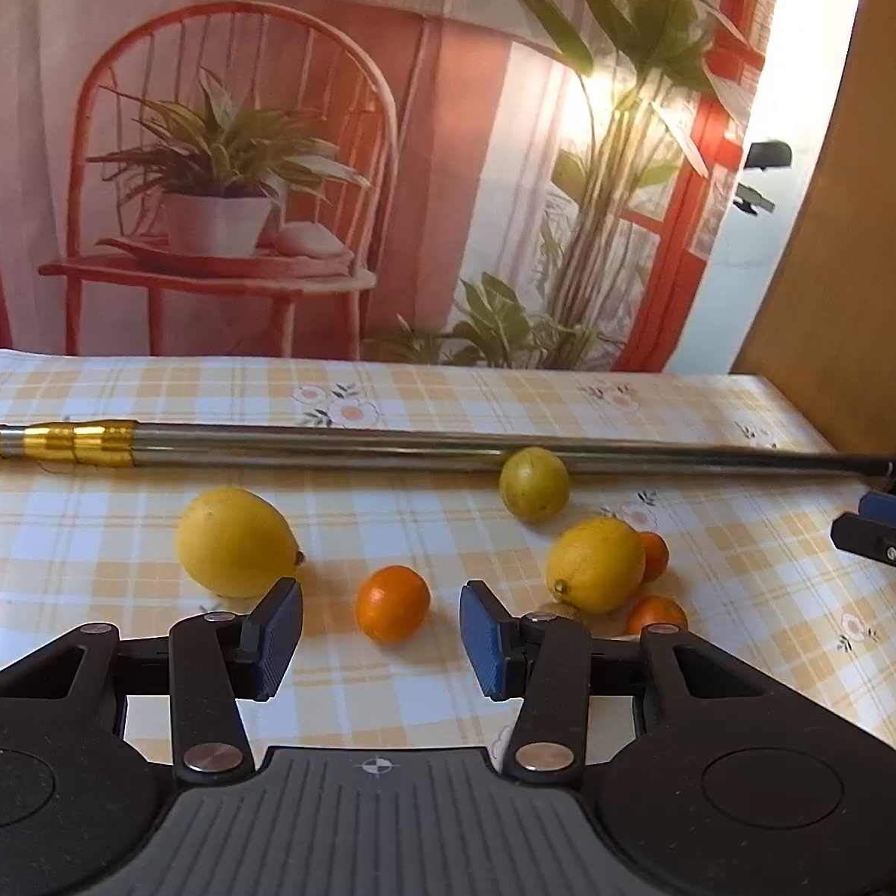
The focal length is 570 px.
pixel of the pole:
column 389, row 443
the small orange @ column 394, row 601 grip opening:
4 cm
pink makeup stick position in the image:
No pink makeup stick in view
